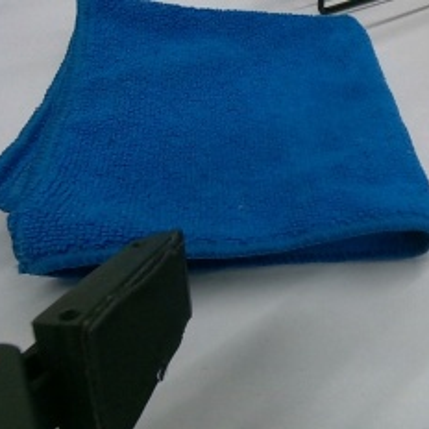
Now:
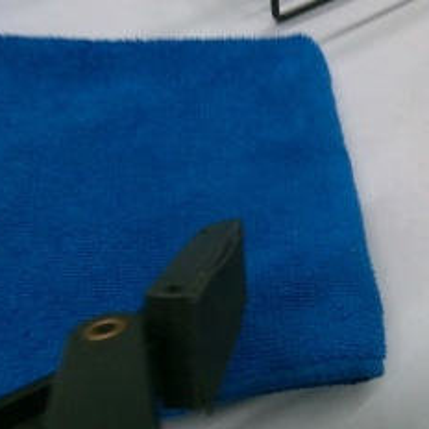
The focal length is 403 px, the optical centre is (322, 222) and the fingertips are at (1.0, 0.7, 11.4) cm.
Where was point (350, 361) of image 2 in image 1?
[418, 217]
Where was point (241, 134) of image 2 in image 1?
[306, 78]
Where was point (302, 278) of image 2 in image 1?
[372, 165]
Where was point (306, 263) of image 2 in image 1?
[373, 156]
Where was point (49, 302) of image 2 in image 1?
[163, 177]
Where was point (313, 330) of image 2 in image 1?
[386, 197]
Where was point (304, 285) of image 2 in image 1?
[374, 171]
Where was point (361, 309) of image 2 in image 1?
[420, 191]
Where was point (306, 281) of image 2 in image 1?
[375, 168]
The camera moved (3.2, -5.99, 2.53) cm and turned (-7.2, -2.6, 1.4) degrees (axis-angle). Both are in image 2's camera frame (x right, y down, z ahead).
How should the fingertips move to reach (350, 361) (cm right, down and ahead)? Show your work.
Match in image 1: (418, 217)
Lens distortion: small
Without the rotation = (418, 217) rotated by (7.2, 2.6, -1.4) degrees = (438, 163)
Disparity in y = 163 - 361 = -198 px
Pixels from centre = 163 - 222 = -59 px
Depth = (focal length × move down - pixels from centre × move ahead) / disparity = (403 × (-5.99) - (-59) × 2.53) / (-198) = (-2413.97 - (-149.27)) / (-198) = -2264.7 / (-198) = 11.4 cm
Right of the camera = (x - centre x) × depth / focal length = (350 - 322) × 11.4 / 403 = 0.8 cm
Down from the camera = (y - centre y) × depth / focal length = (361 - 222) × 11.4 / 403 = 3.9 cm
Offset = (right, down, depth) - fingertips = (0.8, 3.9, 11.4) - (1.0, 0.7, 11.4) = (-0.2, 3.2, 0.0) cm
Between the fingers? no
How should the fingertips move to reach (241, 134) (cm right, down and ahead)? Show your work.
Match in image 1: (306, 78)
Lens distortion: small
Without the rotation = (306, 78) rotated by (7.2, 2.6, -1.4) degrees = (320, 18)
Disparity in y = 18 - 134 = -116 px
Pixels from centre = 18 - 222 = -204 px
Depth = (focal length × move down - pixels from centre × move ahead) / disparity = (403 × (-5.99) - (-204) × 2.53) / (-116) = (-2413.97 - (-516.12)) / (-116) = -1897.85 / (-116) = 16.4 cm
Right of the camera = (x - centre x) × depth / focal length = (241 - 322) × 16.4 / 403 = -3.3 cm
Down from the camera = (y - centre y) × depth / focal length = (134 - 222) × 16.4 / 403 = -3.6 cm
Offset = (right, down, depth) - fingertips = (-3.3, -3.6, 16.4) - (1.0, 0.7, 11.4) = (-4.3, -4.3, 5.0) cm
Between the fingers? no
